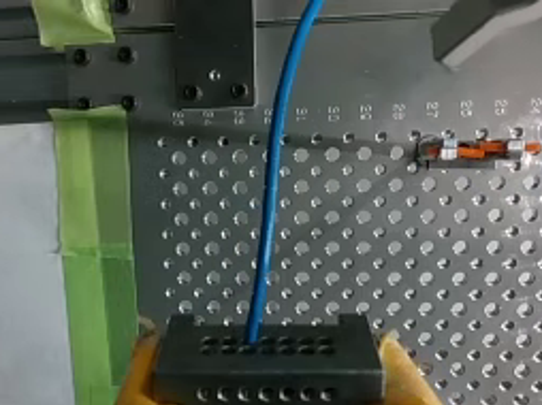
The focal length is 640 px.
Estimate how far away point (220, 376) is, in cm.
11.8
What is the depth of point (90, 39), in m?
0.414
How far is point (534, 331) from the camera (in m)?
0.410
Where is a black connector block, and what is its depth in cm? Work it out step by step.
Pixel: (267, 352)
Opposite edges: (154, 370), (380, 370)
Span in the image = 380 − 154 = 226 px
Real span ≈ 4.2 cm
Depth = focal length × real span / span in the image = 640 × 4.2 / 226 = 11.9 cm
